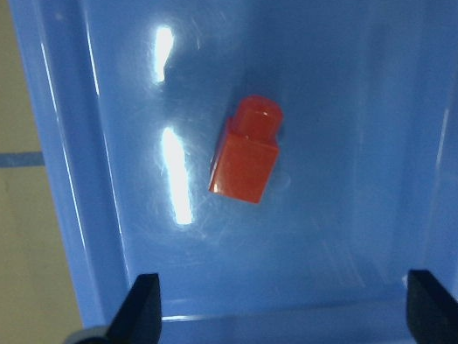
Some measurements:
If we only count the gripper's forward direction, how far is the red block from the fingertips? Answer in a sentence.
Counting only the direction the gripper points, the red block is ahead of the jaw tips by 6.3 cm.

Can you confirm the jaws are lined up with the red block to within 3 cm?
No

